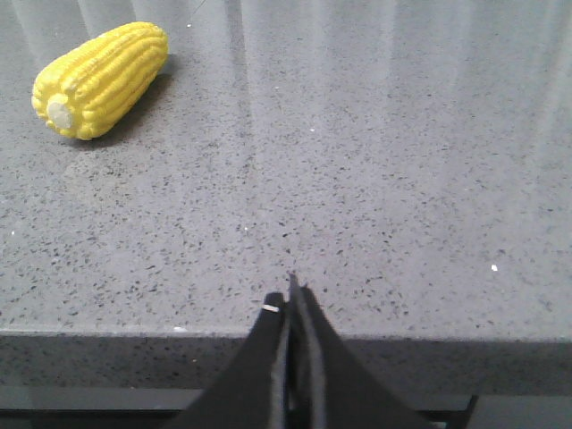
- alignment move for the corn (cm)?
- 12.4 cm left / 4.1 cm up
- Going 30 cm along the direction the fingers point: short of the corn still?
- no
